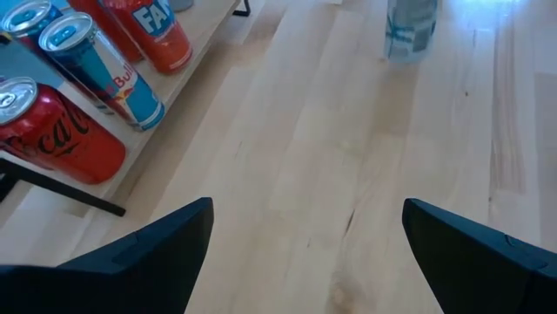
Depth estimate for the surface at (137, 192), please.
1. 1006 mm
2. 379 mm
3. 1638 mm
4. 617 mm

2.

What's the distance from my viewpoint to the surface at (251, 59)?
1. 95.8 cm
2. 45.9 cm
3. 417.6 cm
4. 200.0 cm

2.

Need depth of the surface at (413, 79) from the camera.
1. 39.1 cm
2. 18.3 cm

1.

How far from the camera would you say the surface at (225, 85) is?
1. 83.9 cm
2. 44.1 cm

2.

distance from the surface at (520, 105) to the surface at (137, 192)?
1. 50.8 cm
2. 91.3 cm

1.

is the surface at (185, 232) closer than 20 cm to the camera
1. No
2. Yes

2.

